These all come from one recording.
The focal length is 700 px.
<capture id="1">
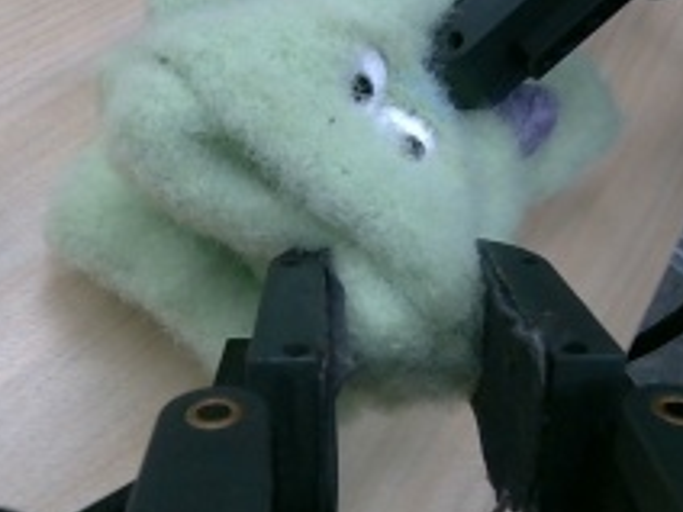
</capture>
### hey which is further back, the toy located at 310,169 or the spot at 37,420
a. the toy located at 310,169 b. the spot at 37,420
b.

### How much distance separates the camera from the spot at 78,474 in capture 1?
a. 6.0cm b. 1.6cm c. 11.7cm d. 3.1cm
c.

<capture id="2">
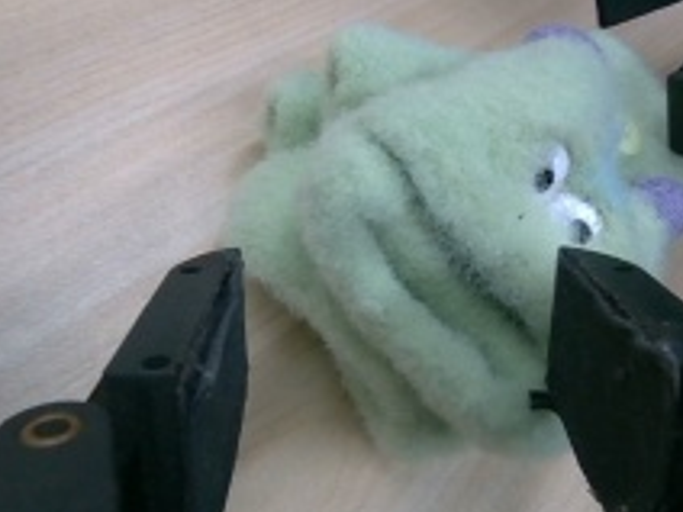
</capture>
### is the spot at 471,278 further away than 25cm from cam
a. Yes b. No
b.

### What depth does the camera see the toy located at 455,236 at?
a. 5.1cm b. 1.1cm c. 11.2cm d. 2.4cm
c.

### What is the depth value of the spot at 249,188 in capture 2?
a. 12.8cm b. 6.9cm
a.

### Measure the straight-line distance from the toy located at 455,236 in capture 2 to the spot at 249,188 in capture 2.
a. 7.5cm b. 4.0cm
b.

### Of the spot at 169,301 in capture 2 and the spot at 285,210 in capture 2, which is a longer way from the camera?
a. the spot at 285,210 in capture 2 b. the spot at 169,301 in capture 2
a.

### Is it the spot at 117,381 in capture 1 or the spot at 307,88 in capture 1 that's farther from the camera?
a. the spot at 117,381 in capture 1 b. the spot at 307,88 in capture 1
a.

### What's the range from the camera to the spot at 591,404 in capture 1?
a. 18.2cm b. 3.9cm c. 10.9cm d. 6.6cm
d.

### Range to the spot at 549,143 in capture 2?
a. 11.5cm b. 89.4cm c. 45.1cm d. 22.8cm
a.

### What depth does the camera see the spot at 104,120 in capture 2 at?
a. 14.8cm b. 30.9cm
a.

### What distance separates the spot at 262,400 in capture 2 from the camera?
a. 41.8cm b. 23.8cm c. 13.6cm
c.

